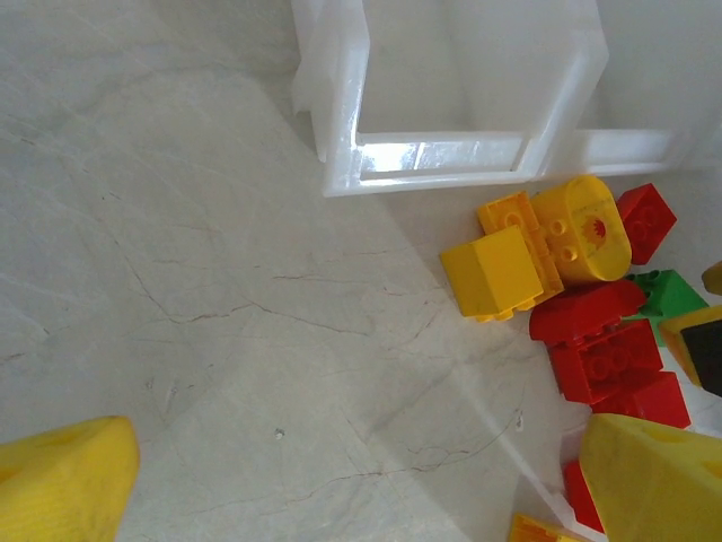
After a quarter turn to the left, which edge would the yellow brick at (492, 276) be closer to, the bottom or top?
top

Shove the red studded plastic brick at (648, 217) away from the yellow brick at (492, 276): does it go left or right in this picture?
right

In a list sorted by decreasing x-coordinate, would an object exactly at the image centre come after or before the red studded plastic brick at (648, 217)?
after

